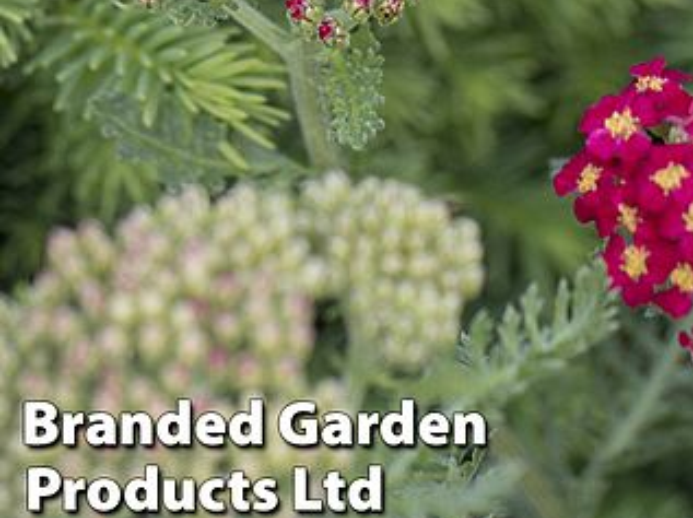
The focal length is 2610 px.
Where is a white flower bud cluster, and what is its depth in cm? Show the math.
Position in the image: (396, 265)
Edge pixels: (339, 173), (444, 346)
Span in the image = √((444 − 339)² + (346 − 173)²) = 202 px
Actual span ≈ 1.5 cm
Distance from the camera = focal length × actual span ÷ span in the image = 2610 × 1.5 ÷ 202 = 19.4 cm
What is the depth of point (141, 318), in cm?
18.3
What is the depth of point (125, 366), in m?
0.183
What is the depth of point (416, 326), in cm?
18.9
